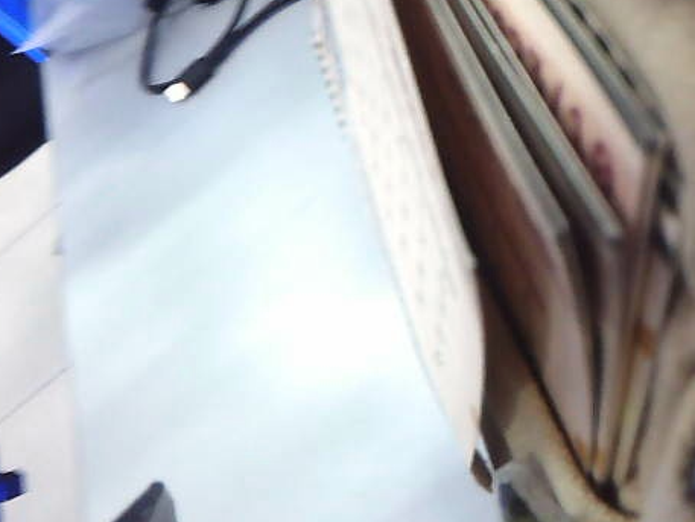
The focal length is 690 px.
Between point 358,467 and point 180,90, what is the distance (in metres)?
0.225

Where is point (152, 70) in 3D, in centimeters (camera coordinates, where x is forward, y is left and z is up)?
(38.4, 10.6, 10.4)

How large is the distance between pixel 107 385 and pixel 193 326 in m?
0.043

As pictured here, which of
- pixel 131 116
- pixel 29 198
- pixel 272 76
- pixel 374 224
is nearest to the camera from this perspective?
pixel 374 224

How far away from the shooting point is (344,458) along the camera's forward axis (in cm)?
20.1

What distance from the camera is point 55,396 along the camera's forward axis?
165.3 cm

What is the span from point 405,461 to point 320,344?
5.1 centimetres

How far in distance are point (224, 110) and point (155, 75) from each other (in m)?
0.076

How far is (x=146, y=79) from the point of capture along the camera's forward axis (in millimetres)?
379

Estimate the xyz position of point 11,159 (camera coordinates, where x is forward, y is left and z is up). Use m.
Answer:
(1.344, 0.627, 0.193)

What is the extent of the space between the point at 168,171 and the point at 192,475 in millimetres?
150

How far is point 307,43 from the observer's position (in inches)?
12.32

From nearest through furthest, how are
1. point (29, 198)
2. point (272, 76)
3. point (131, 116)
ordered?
point (272, 76), point (131, 116), point (29, 198)

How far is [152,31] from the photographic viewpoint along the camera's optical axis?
0.399m

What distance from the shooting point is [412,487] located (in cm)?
18.5

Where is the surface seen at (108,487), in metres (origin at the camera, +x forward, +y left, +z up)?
(0.249, 0.081, -0.077)

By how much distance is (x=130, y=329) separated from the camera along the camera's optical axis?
28.5 cm

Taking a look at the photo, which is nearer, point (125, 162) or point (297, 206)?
point (297, 206)

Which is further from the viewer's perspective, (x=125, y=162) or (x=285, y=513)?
(x=125, y=162)

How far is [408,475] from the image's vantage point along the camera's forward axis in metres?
0.188

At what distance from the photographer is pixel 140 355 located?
0.273 meters

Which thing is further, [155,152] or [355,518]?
[155,152]
